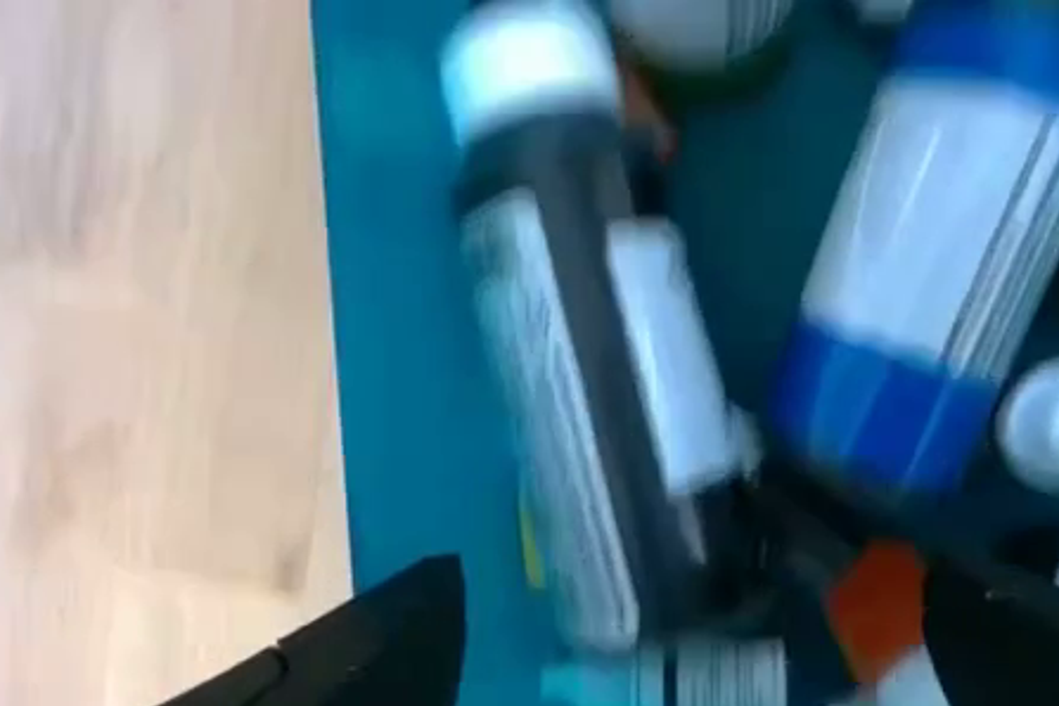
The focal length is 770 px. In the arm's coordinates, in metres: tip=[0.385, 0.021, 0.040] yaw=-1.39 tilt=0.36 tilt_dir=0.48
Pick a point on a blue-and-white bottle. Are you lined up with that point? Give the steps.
Blue-and-white bottle: pixel (955, 238)
Where the gripper would land: (688, 567)
Error right in the image ≈ 0.037 m
Error up in the image ≈ 0.046 m
Image right, in the arm's axes = (cos(yaw), sin(yaw)) = (cos(-1.39), sin(-1.39)) = (0.180, -0.984)
Image up, in the arm's axes = (-sin(yaw), cos(yaw)) = (0.984, 0.180)
Move = error right × image right + error up × image up = 0.037 × (0.180, -0.984) + 0.046 × (0.984, 0.180) = (0.052, -0.028) m
Goal = tip + move = (0.385, 0.021) + (0.052, -0.028) = (0.437, -0.007) m
Length of the move = √(0.052² + (-0.028)²) = 0.059 m
Lined up (within 0.02 m)? 0.059 ≥ 0.02, so no
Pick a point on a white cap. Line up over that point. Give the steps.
White cap: pixel (531, 67)
Where the gripper would land: (688, 567)
Error right in the image ≈ -0.022 m
Error up in the image ≈ 0.072 m
Image right, in the arm's axes = (cos(yaw), sin(yaw)) = (cos(-1.39), sin(-1.39)) = (0.180, -0.984)
Image up, in the arm's axes = (-sin(yaw), cos(yaw)) = (0.984, 0.180)
Move = error right × image right + error up × image up = -0.022 × (0.180, -0.984) + 0.072 × (0.984, 0.180) = (0.067, 0.035) m
Goal = tip + move = (0.385, 0.021) + (0.067, 0.035) = (0.452, 0.056) m
Length of the move = √(0.067² + 0.035²) = 0.076 m
Lined up before moving (within 0.02 m)? 0.076 ≥ 0.02, so no
